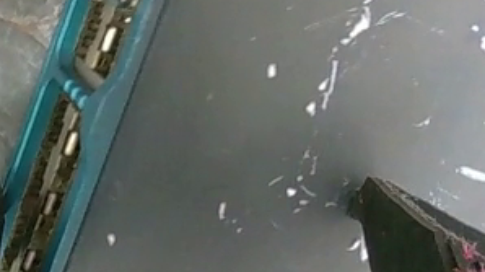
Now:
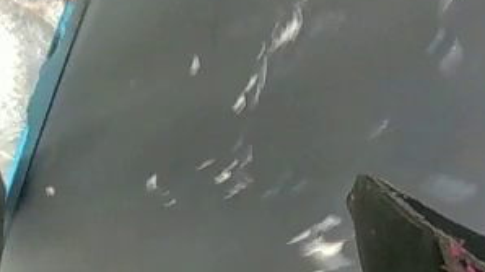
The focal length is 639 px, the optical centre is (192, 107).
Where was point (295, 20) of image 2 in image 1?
[363, 19]
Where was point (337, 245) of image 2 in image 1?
hidden
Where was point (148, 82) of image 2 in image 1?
[225, 96]
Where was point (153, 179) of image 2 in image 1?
[222, 207]
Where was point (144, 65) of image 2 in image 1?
[221, 77]
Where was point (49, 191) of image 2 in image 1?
[109, 238]
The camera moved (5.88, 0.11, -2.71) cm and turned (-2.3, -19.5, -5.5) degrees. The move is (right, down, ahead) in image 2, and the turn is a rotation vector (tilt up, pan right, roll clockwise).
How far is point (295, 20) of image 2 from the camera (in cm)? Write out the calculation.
Match in image 1: (363, 19)
Lens distortion: small
Without the rotation = (363, 19) rotated by (2.3, 19.5, 5.5) degrees = (644, 6)
Shift in x = 644 - 295 = 349 px
Pixels from centre = 644 - 192 = 452 px
Depth = (focal length × move right - pixels from centre × move ahead) / shift = (639 × 5.88 - 452 × (-2.71)) / 349 = (3757.32 - (-1224.92)) / 349 = 4982.24 / 349 = 14.3 cm
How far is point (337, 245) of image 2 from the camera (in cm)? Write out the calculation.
Match in image 1: hidden, so can't triangulate
Estimated depth ≈ 16.6 cm
